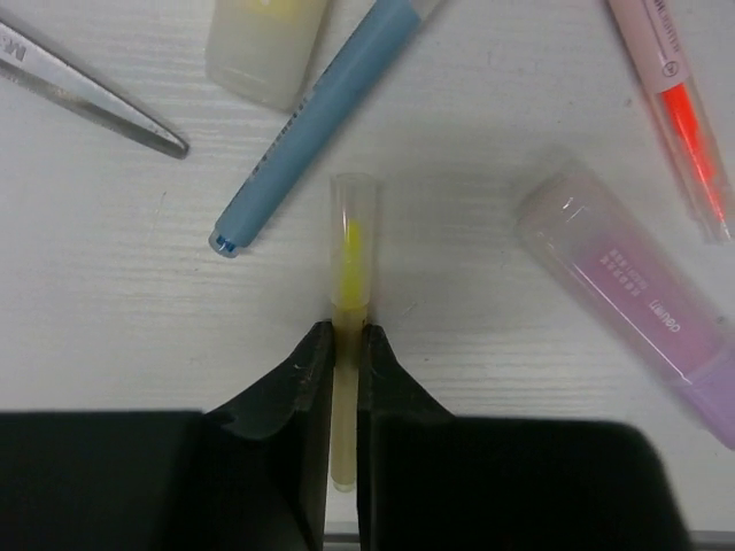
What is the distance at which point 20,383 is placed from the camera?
0.156m

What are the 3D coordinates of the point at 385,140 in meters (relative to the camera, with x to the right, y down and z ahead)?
(0.006, -0.039, 0.122)

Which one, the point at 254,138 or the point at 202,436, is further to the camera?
the point at 254,138

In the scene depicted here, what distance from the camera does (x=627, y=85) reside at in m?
0.116

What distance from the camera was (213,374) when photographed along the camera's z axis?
15.5cm

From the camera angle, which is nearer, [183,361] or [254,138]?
[254,138]

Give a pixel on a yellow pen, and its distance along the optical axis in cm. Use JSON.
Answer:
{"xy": [351, 230], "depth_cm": 13.1}

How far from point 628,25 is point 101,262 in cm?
15.8

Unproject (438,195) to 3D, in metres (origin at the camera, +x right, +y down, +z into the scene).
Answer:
(0.022, -0.025, 0.129)

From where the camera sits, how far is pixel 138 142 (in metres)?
0.121

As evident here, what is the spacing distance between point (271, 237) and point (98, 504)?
10.8 centimetres

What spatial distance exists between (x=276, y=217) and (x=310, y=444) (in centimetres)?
6.7

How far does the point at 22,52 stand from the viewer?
0.109 m

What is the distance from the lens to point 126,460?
3.2 centimetres

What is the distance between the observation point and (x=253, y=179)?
0.121 meters

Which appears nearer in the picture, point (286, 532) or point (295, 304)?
point (286, 532)

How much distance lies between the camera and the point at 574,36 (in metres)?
0.111

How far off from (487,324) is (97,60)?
0.134 metres

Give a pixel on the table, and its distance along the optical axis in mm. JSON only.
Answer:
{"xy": [103, 310], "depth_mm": 143}
